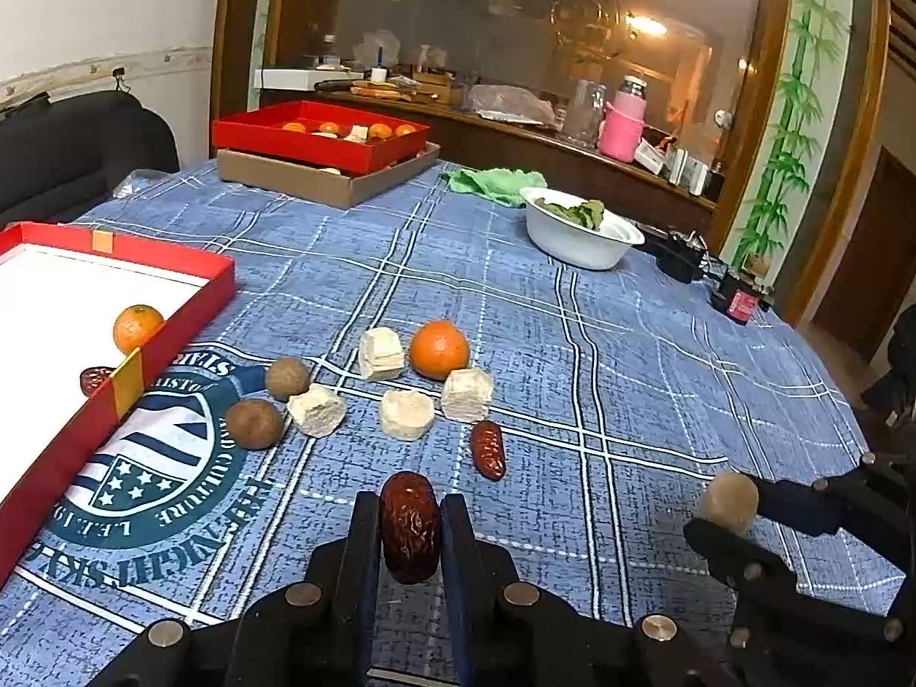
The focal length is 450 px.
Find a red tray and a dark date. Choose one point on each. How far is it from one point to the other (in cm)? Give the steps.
Red tray: pixel (33, 504), depth ≈ 13.9 cm
Dark date: pixel (411, 526), depth ≈ 11.1 cm
Gap across the image ≈ 15.8 cm
Depth gap = 13.9 - 11.1 = 2.8 cm
Total distance = √(gap across the image² + depth gap²) = √(15.8² + 2.8²) = 16.0 cm
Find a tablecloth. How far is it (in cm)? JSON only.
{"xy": [580, 344], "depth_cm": 31.7}
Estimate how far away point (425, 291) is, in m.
0.344
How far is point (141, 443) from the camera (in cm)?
18.7
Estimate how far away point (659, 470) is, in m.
0.231
